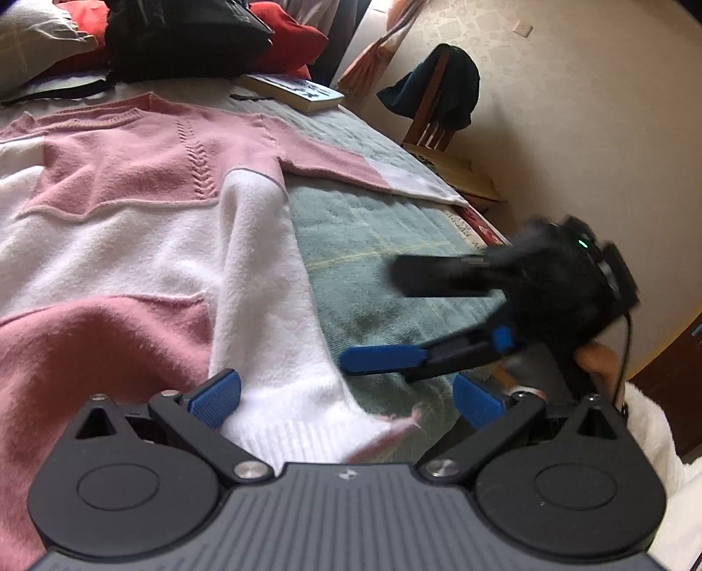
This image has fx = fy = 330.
Distance of the spot at (x=360, y=24) relative to the spot at (x=600, y=359) in cm? Format: JSON
Answer: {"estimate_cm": 239.1}
Guess how far the spot at (x=227, y=87) is from the lens. (Unit: cm) Format: JSON
Answer: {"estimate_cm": 53.5}
At what distance from the camera does the spot at (x=126, y=63) appear in cm? Format: JSON
Answer: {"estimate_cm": 36.0}
What is the depth value of the spot at (x=600, y=359) in cm? Format: JSON
Answer: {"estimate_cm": 15.6}
